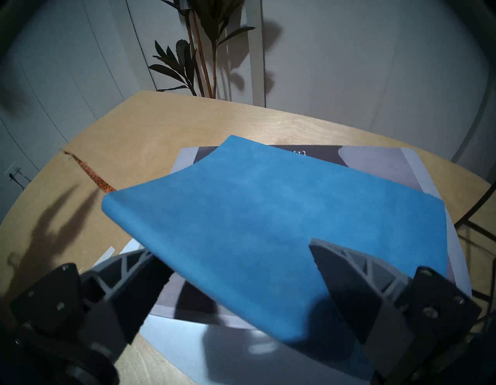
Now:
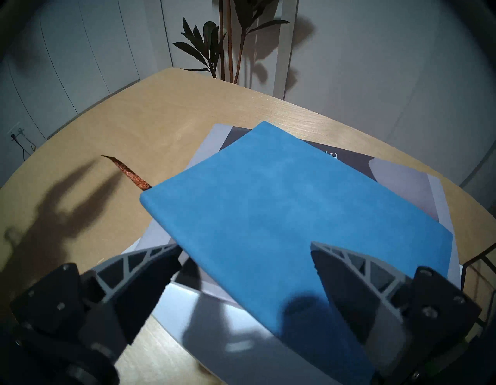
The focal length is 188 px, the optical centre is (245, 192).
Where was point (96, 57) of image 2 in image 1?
[80, 90]
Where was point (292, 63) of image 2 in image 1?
[266, 67]
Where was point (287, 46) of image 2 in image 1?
[259, 51]
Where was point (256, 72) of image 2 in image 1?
[234, 81]
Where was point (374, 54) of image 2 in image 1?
[343, 43]
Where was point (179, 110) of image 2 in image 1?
[147, 128]
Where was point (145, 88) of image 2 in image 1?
[118, 113]
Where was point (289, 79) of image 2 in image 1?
[267, 82]
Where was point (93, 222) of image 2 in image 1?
[75, 238]
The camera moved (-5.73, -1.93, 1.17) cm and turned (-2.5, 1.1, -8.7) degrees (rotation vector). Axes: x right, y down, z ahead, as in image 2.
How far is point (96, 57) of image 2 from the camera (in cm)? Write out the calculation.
Same point in image 1: (80, 90)
Lens distortion: too large to triangulate
Estimated depth ~ 147.3 cm
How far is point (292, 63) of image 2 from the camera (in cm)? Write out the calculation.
Same point in image 1: (266, 67)
Lens distortion: too large to triangulate
Estimated depth ~ 118.6 cm
